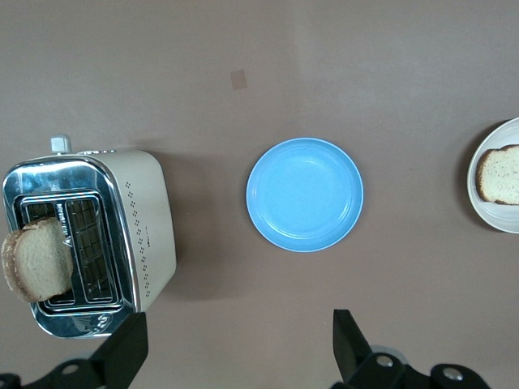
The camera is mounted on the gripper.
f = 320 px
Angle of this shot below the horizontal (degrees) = 80
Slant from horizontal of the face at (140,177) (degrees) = 90
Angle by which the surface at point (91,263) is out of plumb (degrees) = 34
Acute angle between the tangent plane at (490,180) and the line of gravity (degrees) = 90
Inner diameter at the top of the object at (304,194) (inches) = 7
